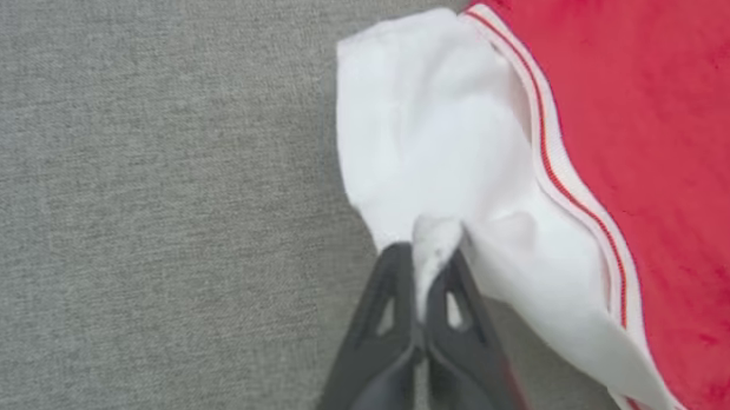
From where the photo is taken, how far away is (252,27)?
208 mm

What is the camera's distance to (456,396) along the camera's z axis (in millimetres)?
74

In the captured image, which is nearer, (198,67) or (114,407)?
(114,407)

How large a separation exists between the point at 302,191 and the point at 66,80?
85 millimetres

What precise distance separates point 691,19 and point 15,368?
0.272 m

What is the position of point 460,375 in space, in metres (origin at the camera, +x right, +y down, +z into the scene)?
(0.013, 0.023, 0.075)

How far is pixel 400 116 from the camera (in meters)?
0.146

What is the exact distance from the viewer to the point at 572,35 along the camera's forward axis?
0.716 ft

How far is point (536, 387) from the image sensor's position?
0.185 m

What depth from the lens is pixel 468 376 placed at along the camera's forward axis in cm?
7.5

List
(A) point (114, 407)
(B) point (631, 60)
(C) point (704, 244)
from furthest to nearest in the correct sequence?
1. (B) point (631, 60)
2. (C) point (704, 244)
3. (A) point (114, 407)

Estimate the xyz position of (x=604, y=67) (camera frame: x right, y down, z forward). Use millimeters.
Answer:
(91, -53, 215)

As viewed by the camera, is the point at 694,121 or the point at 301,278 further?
the point at 694,121

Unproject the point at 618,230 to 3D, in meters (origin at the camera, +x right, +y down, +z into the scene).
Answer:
(0.086, 0.008, 0.189)

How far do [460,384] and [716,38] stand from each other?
22.2 centimetres

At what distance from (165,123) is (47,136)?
0.118ft

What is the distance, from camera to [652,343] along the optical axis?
7.14 inches

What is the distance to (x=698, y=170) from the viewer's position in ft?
0.676

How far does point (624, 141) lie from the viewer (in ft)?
0.674

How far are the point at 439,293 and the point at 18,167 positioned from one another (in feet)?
0.504

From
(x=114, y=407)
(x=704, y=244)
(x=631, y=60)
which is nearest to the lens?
(x=114, y=407)

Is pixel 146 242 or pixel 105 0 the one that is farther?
pixel 105 0

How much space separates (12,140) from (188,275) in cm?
7.0
